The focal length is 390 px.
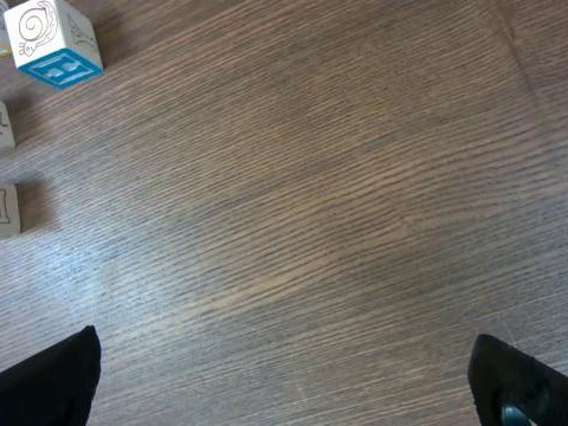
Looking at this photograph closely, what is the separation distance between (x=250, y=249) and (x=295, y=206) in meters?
0.03

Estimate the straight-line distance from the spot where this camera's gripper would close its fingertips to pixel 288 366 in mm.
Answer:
106

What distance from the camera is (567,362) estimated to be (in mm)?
172

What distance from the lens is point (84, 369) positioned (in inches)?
3.46

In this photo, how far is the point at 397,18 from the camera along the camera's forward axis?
19.2 cm

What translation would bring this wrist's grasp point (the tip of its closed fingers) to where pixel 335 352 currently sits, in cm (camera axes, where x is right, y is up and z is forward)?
(2.5, -3.4, 9.4)

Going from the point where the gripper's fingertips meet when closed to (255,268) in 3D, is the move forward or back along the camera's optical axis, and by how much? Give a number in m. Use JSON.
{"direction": "forward", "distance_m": 0.102}

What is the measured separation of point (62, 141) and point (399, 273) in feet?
0.65

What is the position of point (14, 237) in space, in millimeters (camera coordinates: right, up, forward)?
(-155, -14, 220)

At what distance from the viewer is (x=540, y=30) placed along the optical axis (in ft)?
0.59

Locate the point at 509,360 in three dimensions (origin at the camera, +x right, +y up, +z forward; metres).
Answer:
(0.047, -0.031, 0.079)

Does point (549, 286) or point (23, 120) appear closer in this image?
point (549, 286)

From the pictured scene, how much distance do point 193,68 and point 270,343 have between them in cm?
15.1

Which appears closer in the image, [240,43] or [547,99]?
[547,99]

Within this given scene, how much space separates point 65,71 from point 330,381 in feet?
0.70

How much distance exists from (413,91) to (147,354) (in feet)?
0.63

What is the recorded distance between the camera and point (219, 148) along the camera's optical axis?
0.666 feet

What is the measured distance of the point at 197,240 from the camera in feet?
0.66

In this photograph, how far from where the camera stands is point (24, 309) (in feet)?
0.71

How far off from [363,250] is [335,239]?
0.048ft

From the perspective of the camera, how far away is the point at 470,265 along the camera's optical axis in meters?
0.18

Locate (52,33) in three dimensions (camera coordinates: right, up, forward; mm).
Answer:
(-115, 89, 188)

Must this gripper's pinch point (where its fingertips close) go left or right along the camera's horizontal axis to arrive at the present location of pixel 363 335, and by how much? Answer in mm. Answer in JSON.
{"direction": "right", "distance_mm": 39}

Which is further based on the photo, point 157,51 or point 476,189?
point 157,51

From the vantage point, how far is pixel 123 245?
8.21 inches
